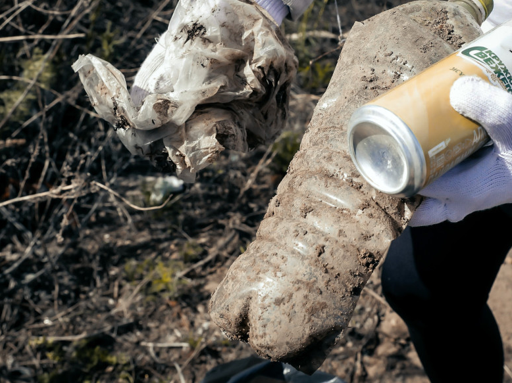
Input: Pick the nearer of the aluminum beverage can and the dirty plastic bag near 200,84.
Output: the aluminum beverage can
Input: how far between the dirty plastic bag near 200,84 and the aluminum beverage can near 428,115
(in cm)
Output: roughly 22.2 cm
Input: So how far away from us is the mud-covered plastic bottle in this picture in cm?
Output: roughly 50.5 cm
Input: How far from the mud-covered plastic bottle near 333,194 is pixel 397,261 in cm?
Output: roughly 27.6 cm
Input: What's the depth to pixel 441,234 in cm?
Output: roughly 70.8 cm
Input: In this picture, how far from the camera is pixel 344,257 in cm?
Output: roughly 48.8 cm
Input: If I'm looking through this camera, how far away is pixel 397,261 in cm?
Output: roughly 75.8 cm
